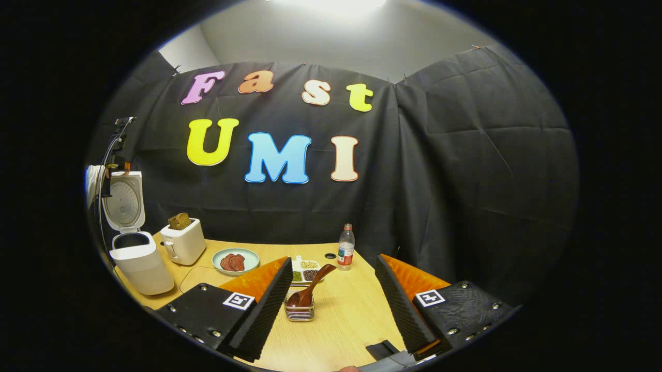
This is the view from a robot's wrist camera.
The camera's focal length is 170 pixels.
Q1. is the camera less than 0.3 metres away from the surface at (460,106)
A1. No

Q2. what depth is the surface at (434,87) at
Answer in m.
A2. 0.693

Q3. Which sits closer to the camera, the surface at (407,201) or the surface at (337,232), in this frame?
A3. surface at (407,201)

